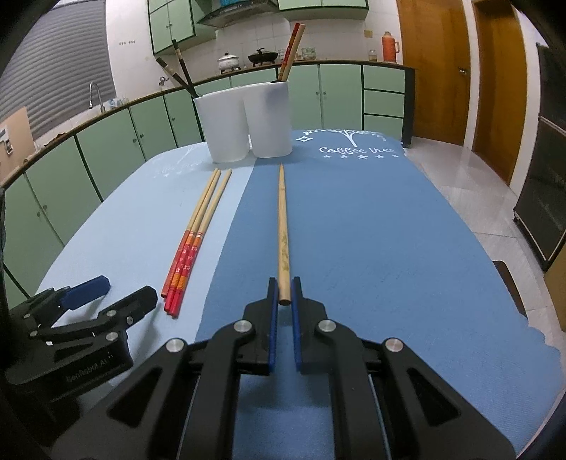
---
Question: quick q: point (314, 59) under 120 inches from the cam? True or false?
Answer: true

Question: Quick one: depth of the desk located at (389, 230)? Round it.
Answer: 7 inches

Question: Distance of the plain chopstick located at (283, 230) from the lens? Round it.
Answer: 7 inches

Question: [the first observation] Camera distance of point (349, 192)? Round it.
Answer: 9 inches

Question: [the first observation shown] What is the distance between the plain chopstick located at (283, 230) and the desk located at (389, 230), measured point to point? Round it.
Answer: 4 inches

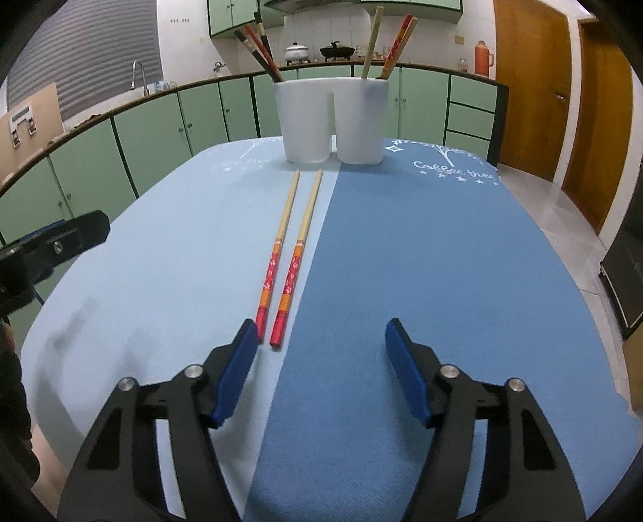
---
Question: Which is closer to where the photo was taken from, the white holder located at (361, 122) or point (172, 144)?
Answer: the white holder located at (361, 122)

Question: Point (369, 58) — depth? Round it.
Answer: 8 inches

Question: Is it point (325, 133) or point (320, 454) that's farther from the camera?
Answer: point (325, 133)

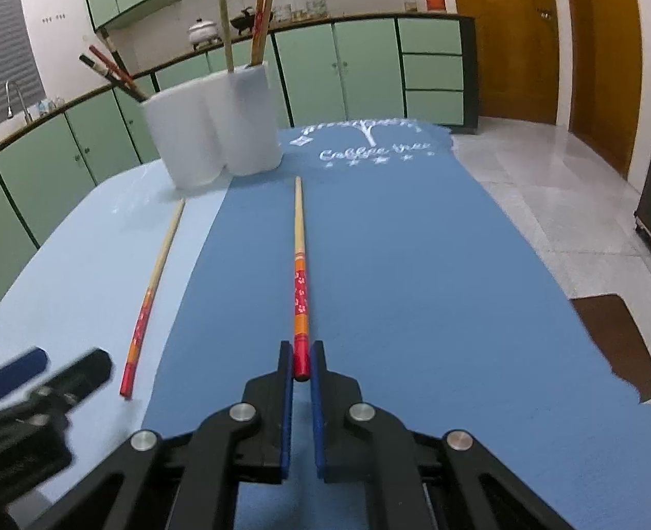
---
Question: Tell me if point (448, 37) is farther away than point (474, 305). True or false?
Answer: true

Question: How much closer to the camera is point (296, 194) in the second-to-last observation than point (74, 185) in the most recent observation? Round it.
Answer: 37 inches

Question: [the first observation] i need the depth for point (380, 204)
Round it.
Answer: 8 inches

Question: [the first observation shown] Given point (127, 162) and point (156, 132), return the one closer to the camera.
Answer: point (127, 162)

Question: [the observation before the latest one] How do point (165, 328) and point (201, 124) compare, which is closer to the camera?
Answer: point (165, 328)

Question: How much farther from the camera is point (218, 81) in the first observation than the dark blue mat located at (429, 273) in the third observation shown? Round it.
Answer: 58 inches

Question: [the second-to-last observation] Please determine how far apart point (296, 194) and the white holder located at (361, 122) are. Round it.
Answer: 5 inches

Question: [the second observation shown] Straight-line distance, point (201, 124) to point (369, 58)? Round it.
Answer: 67 inches

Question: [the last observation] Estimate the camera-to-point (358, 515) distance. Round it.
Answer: 4 inches

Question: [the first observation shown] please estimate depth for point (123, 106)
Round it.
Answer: 42 inches

